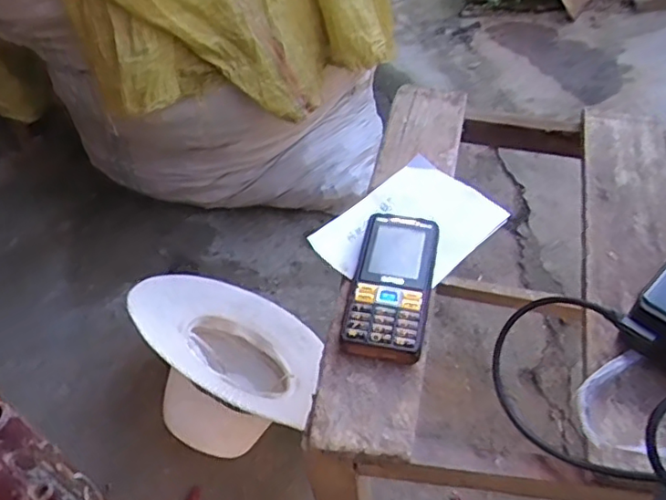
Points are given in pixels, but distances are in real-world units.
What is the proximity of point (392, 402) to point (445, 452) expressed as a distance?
0.046 m

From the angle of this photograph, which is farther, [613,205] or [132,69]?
[132,69]

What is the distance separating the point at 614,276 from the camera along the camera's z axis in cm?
46.2

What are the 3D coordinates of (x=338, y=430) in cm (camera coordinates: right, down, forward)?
(0.4, 11.8, 40.4)

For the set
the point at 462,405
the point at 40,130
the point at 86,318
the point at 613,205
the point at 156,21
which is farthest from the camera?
the point at 40,130

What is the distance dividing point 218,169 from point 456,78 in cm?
55.0

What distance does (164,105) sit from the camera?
2.598 ft

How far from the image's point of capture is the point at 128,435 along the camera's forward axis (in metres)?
0.887

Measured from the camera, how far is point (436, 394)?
0.865 m

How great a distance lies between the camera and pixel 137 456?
860mm

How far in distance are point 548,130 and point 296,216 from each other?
586 millimetres

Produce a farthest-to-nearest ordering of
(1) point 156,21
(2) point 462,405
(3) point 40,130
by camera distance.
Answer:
(3) point 40,130, (2) point 462,405, (1) point 156,21

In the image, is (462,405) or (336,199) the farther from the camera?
(336,199)

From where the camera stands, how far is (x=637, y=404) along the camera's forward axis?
0.400m

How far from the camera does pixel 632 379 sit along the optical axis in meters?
0.407

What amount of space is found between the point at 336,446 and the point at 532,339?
1.943 feet

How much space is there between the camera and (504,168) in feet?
3.600

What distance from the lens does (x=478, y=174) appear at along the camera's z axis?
3.720 ft

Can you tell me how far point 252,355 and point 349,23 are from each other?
486 millimetres

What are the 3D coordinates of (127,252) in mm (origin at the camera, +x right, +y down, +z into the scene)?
(-373, 4, 1121)

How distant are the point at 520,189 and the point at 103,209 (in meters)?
0.783

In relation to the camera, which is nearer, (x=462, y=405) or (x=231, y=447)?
(x=231, y=447)

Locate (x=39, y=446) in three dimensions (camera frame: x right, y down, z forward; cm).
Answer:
(-14.9, 10.0, 31.3)
